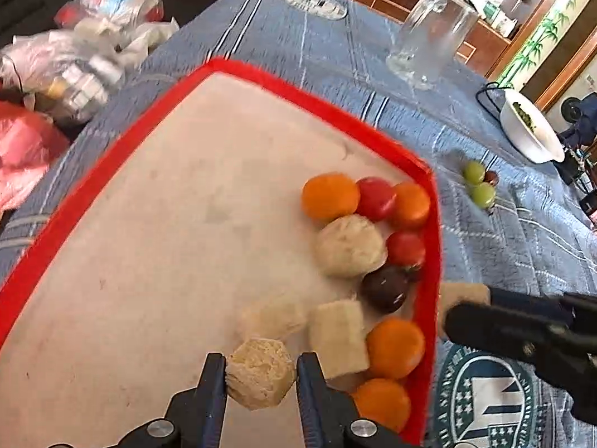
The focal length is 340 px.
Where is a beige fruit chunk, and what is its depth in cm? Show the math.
Location: (261, 374)
Edge pixels: (260, 337), (260, 409)
Apparent span = 409 - 337 = 72 px
Physical span: about 2.4 cm
Depth = focal length * physical span / apparent span = 340 * 2.4 / 72 = 11.3 cm
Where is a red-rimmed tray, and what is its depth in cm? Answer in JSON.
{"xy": [222, 70], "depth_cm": 23.4}
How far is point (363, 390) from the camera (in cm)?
15.3
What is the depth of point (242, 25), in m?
0.326
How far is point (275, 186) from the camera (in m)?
0.221
